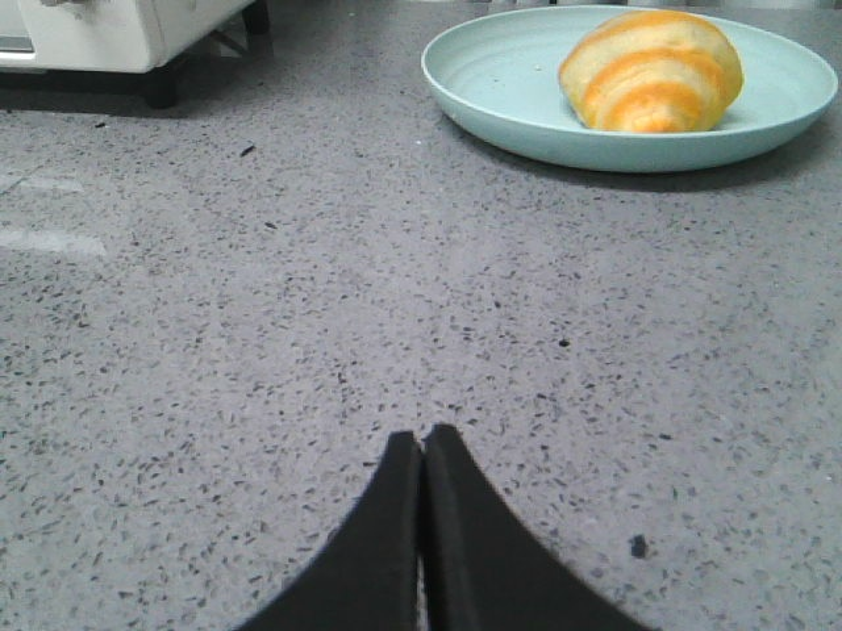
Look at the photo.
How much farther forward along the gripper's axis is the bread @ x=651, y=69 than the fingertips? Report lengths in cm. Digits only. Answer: 20.2
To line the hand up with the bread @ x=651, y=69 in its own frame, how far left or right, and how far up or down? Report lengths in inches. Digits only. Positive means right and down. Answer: [4.0, -2.6]
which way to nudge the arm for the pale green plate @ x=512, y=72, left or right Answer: right
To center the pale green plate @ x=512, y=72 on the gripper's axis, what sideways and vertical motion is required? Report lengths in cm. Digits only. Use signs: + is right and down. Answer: [5.6, -6.3]
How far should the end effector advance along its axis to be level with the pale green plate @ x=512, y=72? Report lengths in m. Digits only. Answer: 0.312
